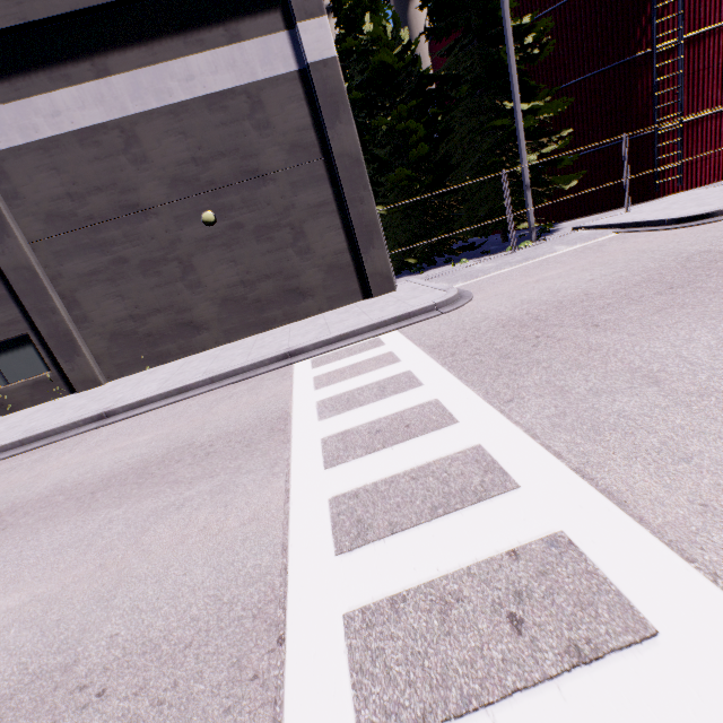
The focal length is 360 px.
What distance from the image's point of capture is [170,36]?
1052cm

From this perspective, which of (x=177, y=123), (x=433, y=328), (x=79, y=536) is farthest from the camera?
(x=177, y=123)

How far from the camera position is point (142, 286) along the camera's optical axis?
12289 mm

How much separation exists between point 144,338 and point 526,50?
62.0 ft

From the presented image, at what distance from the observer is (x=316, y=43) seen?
10953mm

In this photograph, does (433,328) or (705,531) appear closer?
(705,531)

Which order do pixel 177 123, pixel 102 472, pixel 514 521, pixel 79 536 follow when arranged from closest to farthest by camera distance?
pixel 514 521
pixel 79 536
pixel 102 472
pixel 177 123

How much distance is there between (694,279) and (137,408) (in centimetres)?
1294

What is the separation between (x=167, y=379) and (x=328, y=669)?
1014 cm

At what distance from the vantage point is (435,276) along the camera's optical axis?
14.9 m

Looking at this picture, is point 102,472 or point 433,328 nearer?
point 102,472

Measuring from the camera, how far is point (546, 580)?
8.57 ft

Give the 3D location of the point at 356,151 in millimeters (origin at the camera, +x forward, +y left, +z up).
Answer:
(11984, 169, 6947)

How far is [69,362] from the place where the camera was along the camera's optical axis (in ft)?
40.6

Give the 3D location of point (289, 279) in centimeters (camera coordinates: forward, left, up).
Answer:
(1302, 258, 295)

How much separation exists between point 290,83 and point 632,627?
14327 millimetres

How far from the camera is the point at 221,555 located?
377cm

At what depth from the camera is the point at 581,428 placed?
157 inches

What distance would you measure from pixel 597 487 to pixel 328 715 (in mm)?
2729

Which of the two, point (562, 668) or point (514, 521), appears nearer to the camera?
point (562, 668)

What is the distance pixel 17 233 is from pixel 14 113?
333 centimetres

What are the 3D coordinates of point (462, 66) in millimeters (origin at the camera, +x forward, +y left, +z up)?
(14750, -4125, 12054)

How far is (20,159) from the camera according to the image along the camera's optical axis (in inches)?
424
